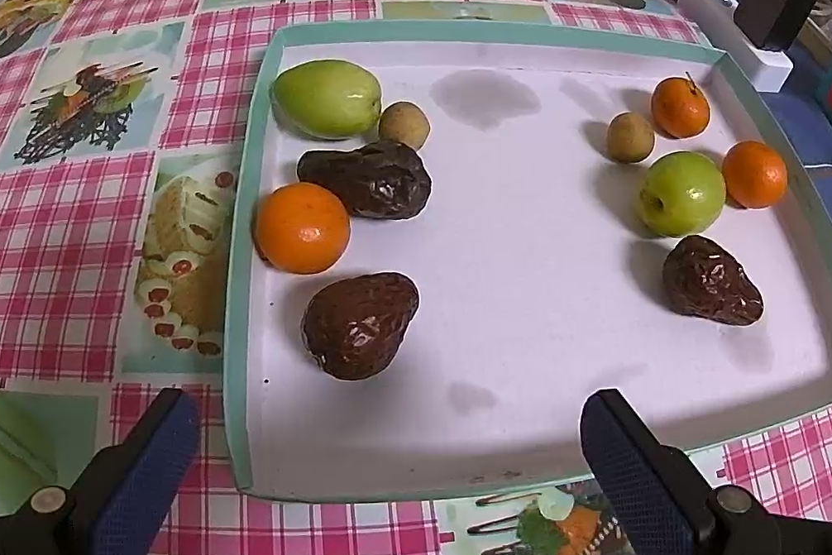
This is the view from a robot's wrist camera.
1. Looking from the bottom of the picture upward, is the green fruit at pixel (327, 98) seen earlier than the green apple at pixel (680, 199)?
No.
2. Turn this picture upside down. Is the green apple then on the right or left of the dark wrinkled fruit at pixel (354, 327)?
Left.
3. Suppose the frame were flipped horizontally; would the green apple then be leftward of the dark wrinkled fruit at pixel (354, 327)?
Yes.
